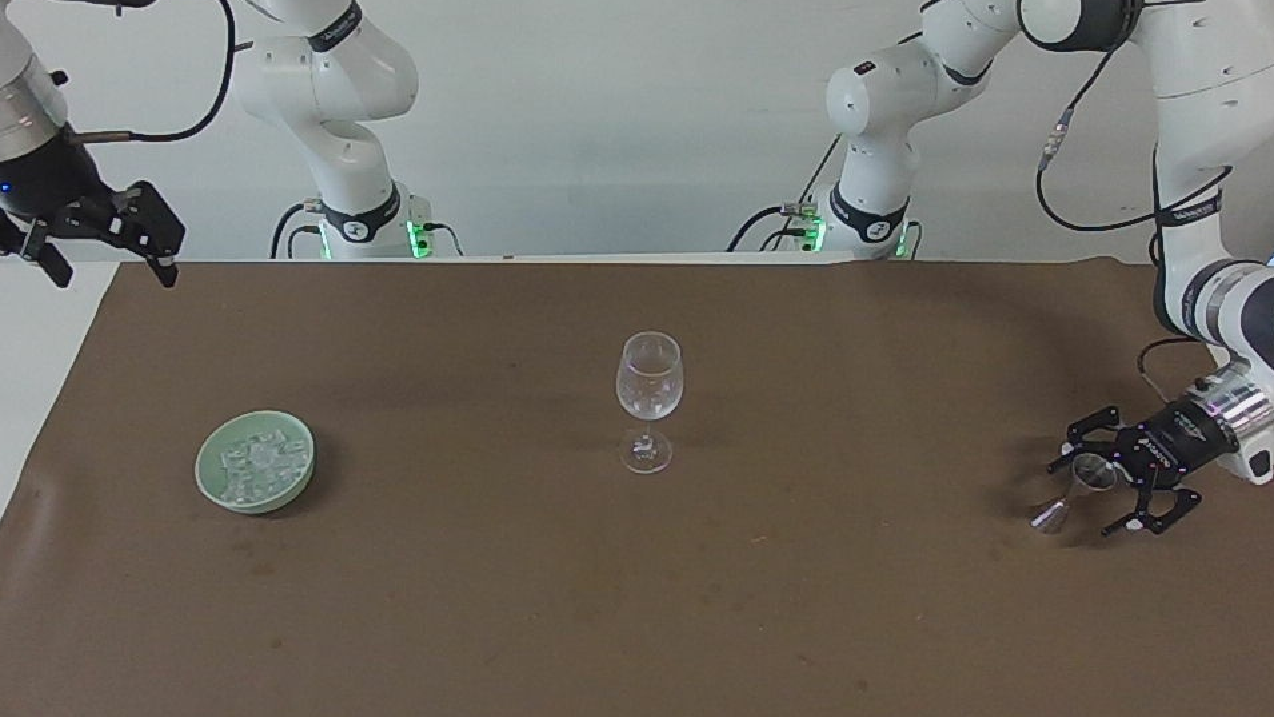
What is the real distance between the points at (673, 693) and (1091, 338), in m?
0.804
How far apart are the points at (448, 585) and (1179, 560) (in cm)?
86.5
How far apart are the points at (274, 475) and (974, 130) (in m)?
1.629
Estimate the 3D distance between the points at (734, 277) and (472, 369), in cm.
41.9
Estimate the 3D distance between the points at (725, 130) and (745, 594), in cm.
119.0
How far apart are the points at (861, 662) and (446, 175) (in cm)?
142.2
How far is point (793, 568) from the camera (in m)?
0.960
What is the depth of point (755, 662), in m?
0.893
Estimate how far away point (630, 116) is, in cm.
175.6
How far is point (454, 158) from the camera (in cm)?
182.0
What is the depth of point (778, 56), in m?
1.647
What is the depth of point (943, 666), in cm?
89.1
